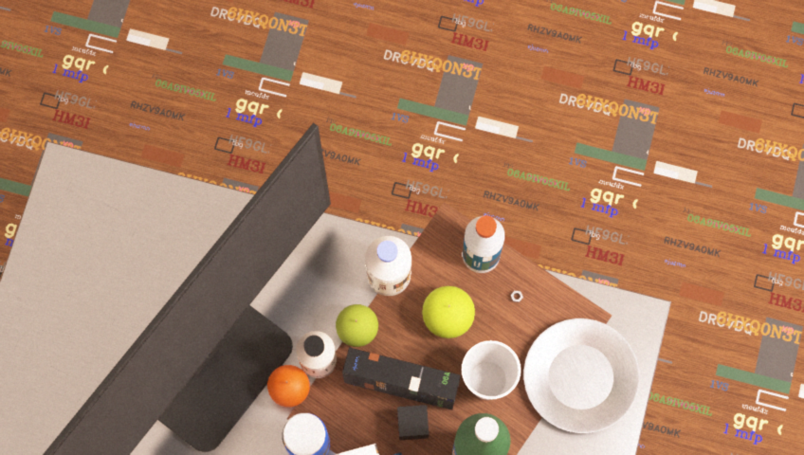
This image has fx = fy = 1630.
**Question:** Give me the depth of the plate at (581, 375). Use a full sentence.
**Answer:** From the viewpoint of this photo, the plate at (581, 375) is 8.0 feet away.

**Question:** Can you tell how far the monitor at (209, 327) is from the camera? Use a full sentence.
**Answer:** The depth of the monitor at (209, 327) is 7.4 feet.

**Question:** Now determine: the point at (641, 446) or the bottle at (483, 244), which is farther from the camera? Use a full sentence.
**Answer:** From the camera's viewpoint, the farther of the point at (641, 446) and the bottle at (483, 244) is the point at (641, 446).

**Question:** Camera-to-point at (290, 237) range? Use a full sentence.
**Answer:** From the lens, the point at (290, 237) is about 7.7 feet away.

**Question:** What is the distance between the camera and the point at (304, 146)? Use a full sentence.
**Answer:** The point at (304, 146) appears at a camera distance of 6.9 feet.

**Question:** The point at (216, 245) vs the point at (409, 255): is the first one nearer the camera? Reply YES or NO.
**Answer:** YES

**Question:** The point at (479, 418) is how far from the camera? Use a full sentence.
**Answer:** Seen from the camera, the point at (479, 418) lies at a depth of 7.3 feet.

